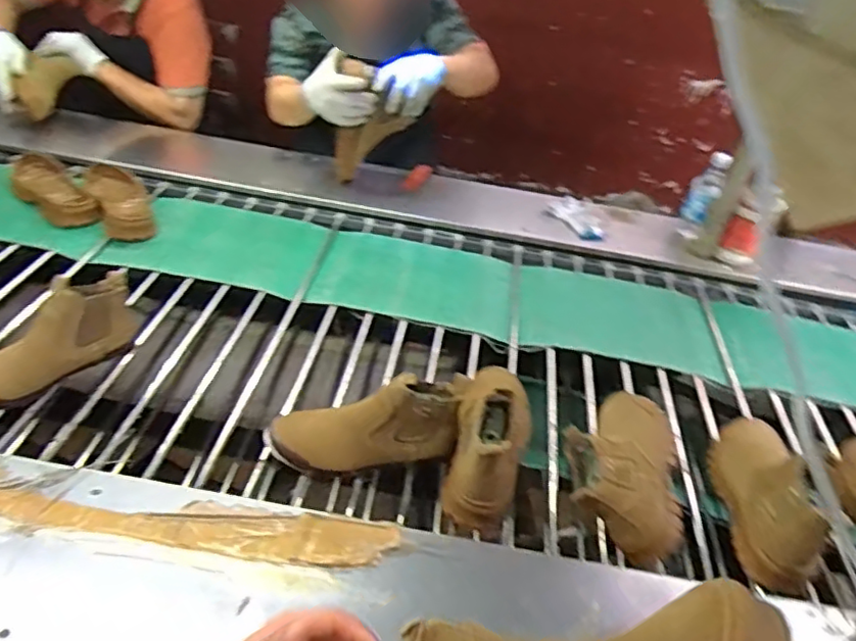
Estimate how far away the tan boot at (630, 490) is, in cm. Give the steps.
Endpoints: (613, 392), (639, 567)
Actual span ≈ 26.5 cm
Span in pixels = √((639 - 613)² + (567 - 392)²) = 177 px
Focal length ≈ 640 px
Distance = focal length · actual span / span in pixels = 640 · 26.5 / 177 = 95.8 cm
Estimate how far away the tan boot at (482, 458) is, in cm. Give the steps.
Endpoints: (495, 366), (478, 533)
Actual span ≈ 24.6 cm
Span in pixels = √((495 - 478)² + (533 - 366)²) = 168 px
Distance = focal length · actual span / span in pixels = 640 · 24.6 / 168 = 93.7 cm
